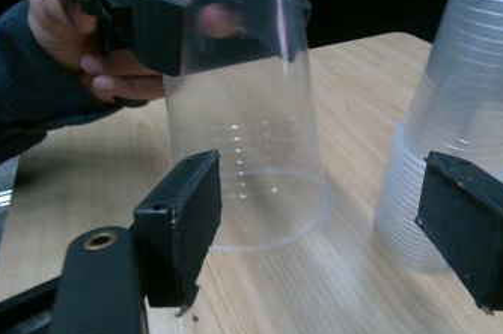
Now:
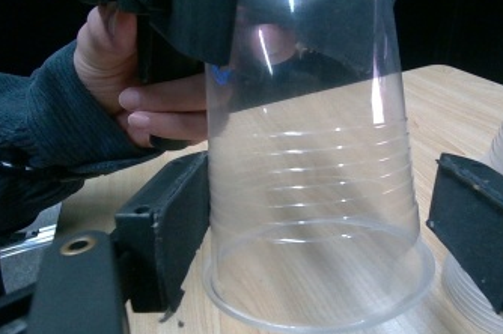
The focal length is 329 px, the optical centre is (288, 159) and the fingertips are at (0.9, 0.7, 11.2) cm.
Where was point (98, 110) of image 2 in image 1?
[59, 69]
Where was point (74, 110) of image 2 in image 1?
[35, 69]
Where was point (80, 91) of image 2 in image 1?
[39, 52]
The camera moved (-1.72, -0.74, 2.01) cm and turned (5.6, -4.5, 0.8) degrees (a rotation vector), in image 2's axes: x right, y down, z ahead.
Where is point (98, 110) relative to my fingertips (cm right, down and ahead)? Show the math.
Same point in image 1: (59, 69)
Lens distortion: small
With the camera's turn undone = (59, 69) rotated by (-5.6, 4.5, -0.8) degrees = (99, 109)
Shift in x = 99 - 98 = 1 px, too small to triangulate
Estimated depth ≈ 19.4 cm
Right of the camera = (x - centre x) · depth / focal length = (98 - 288) · 19.4 / 329 = -11.2 cm
Down from the camera = (y - centre y) · depth / focal length = (110 - 159) · 19.4 / 329 = -2.9 cm
From the fingertips = (right, down, depth) - fingertips = (-11.2, -2.9, 19.4) - (0.9, 0.7, 11.2) = (-12.1, -3.6, 8.2) cm
Between the fingers? no
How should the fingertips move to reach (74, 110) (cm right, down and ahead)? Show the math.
Same point in image 1: (35, 69)
Lens distortion: small
With the camera's turn undone = (35, 69) rotated by (-5.6, 4.5, -0.8) degrees = (77, 110)
Shift in x = 77 - 74 = 3 px, too small to triangulate
Estimated depth ≈ 19.4 cm
Right of the camera ≈ -12.8 cm
Down from the camera ≈ -2.9 cm
From the fingertips = (right, down, depth) - fingertips = (-12.8, -2.9, 19.4) - (0.9, 0.7, 11.2) = (-13.7, -3.6, 8.2) cm
Between the fingers? no
